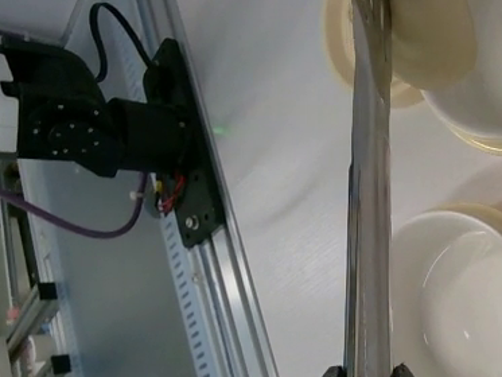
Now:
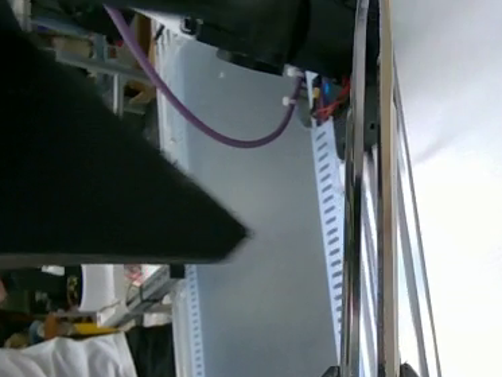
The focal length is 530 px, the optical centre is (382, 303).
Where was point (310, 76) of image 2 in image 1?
[148, 172]
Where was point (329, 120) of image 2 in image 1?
[172, 211]
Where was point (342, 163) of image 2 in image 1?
[189, 249]
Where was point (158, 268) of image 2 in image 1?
[42, 365]
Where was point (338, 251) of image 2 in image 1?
[198, 333]
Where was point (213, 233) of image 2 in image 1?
moved
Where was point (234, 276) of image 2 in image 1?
[115, 365]
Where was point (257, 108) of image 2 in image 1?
[113, 201]
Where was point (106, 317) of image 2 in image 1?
out of view
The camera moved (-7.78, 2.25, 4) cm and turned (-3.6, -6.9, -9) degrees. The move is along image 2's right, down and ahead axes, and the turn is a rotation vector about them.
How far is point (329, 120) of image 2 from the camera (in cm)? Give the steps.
In image 1: (172, 211)
Lens distortion: small
With the camera's turn undone = (172, 211) rotated by (3.6, 6.9, 9) degrees = (259, 154)
Disparity in x = 259 - 329 = -70 px
Pixels from centre = 259 - 382 = -123 px
Depth = (focal length * move right - pixels from centre * move ahead) / disparity = (530 * (-7.78) - (-123) * 4) / (-70) = (-4123.4 - (-492)) / (-70) = -3631.4 / (-70) = 51.9 cm
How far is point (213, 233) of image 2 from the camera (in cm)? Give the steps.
In image 1: it moved, so can't triangulate
Depth by eye ~ 14.3 cm
